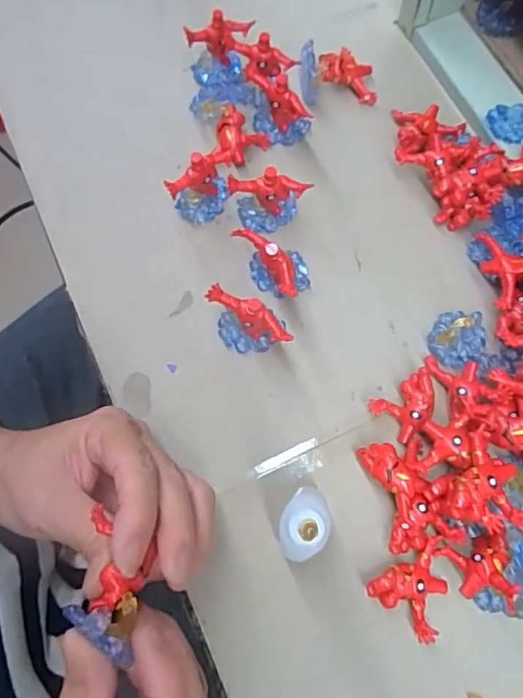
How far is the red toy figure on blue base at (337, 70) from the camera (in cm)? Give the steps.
Edge pixels: (299, 73), (372, 73)
Actual size ≈ 5.1 cm
Size in pixels = 372 − 299 = 73 px
Focal length ≈ 530 px
Distance = focal length × actual size / size in pixels = 530 × 5.1 / 73 = 37.0 cm
